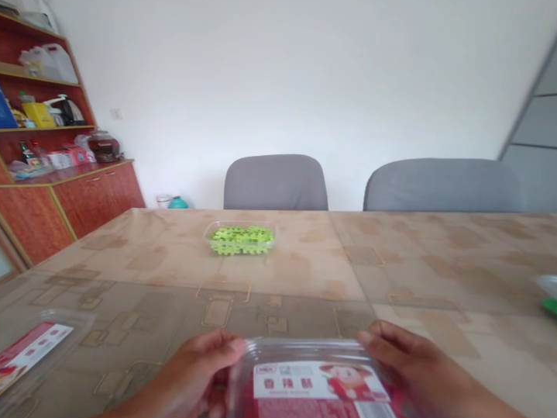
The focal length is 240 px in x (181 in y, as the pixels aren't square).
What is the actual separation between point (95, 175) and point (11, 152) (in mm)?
457

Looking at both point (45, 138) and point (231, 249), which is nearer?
point (231, 249)

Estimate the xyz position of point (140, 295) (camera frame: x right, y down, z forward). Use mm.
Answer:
(-235, 195, 393)

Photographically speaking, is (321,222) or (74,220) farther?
(74,220)

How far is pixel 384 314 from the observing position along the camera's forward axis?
15.59 inches

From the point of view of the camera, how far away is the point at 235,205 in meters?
0.997

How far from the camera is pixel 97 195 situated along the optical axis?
4.472 feet

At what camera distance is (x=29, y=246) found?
4.002 feet

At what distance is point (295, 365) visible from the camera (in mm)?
255

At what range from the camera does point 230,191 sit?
99.1 centimetres

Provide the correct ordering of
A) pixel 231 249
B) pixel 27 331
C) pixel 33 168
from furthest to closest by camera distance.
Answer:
pixel 33 168 → pixel 231 249 → pixel 27 331

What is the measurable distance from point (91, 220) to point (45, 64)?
126.6 centimetres

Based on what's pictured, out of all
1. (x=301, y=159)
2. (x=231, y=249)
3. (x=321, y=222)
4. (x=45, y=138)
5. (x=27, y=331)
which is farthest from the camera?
(x=45, y=138)

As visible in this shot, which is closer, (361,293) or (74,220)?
(361,293)

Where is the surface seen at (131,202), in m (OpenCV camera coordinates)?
(-1.122, -0.067, 1.693)

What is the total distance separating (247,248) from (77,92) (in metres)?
1.875

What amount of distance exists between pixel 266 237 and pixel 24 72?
5.920 ft

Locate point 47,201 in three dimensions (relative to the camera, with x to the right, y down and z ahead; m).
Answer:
(-1.178, -0.047, 1.053)

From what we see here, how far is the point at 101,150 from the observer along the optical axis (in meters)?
1.516

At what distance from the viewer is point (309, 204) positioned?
3.403 feet

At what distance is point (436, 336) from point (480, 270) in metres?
0.217

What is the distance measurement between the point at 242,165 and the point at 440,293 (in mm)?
768

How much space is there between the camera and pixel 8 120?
3.197ft
